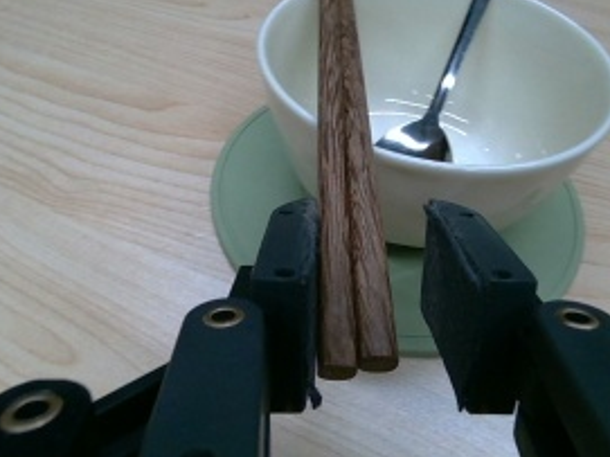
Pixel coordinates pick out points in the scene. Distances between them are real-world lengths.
est. distance the point at <581, 176> to the point at <467, 68>:
77 mm
more distant: the point at <284, 255> or the point at <581, 176>:
The point at <581, 176>
farther from viewpoint the point at <77, 242> vs the point at <43, 19>:
The point at <43, 19>
the point at <512, 93> distance to camera:
202 mm
the point at <467, 68> observed depth:
211 mm
depth reading for the point at <127, 129>:
240 mm
the point at <43, 19>–the point at <77, 242> distance:
187 mm
